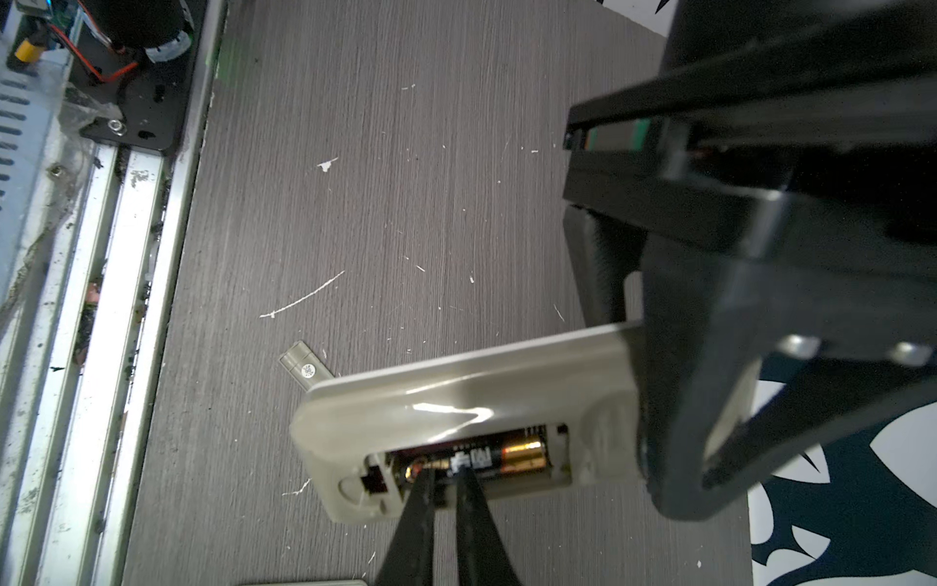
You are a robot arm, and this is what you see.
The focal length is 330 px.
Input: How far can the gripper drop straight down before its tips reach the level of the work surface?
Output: 22.5 centimeters
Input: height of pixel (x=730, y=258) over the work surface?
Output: 28.9 centimeters
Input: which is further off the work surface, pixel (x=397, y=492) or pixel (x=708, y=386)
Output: Pixel (x=708, y=386)
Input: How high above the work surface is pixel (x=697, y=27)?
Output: 28.3 centimeters
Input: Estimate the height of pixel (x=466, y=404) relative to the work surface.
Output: 23.8 centimeters
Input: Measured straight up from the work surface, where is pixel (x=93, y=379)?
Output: 0.0 centimeters
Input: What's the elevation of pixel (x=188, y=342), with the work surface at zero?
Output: 0.0 centimeters
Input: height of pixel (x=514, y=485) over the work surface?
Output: 23.0 centimeters
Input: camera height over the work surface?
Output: 32.0 centimeters
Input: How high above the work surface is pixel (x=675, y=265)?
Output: 28.1 centimeters
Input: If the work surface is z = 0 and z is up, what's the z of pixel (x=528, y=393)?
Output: 24.4 centimeters
